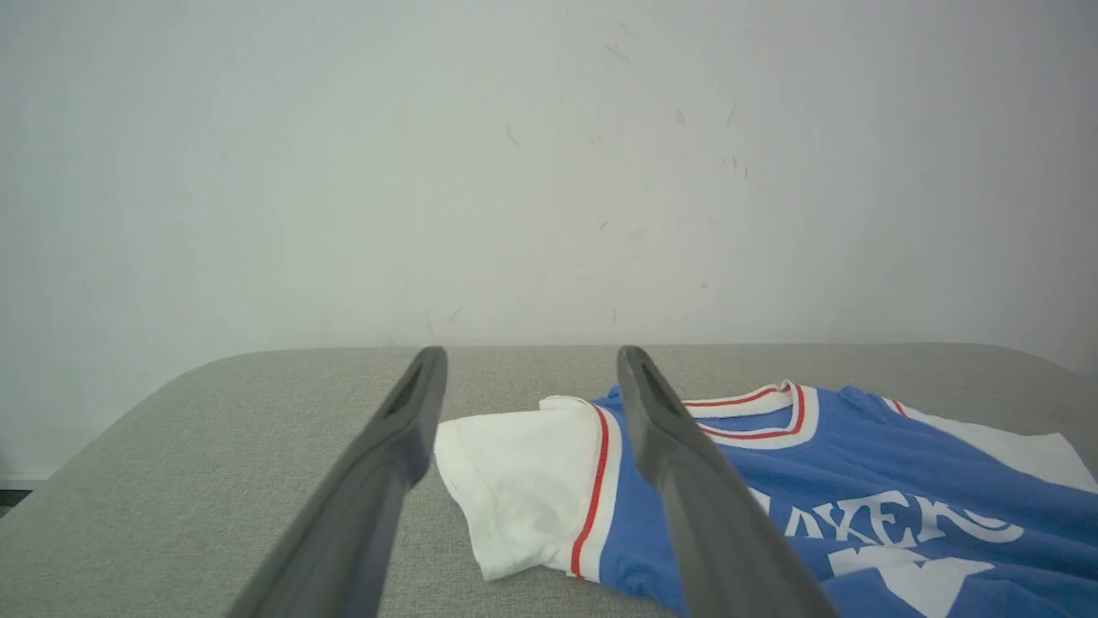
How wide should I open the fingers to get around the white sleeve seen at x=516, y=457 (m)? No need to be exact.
I'd say 0.08 metres.
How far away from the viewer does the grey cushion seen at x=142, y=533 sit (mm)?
Estimated at 249 millimetres.
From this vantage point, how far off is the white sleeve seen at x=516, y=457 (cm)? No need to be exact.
I'd say 28 centimetres.
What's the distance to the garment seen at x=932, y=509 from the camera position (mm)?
236 millimetres from the camera.
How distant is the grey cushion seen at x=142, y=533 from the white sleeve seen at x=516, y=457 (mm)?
Straight line: 236 millimetres.
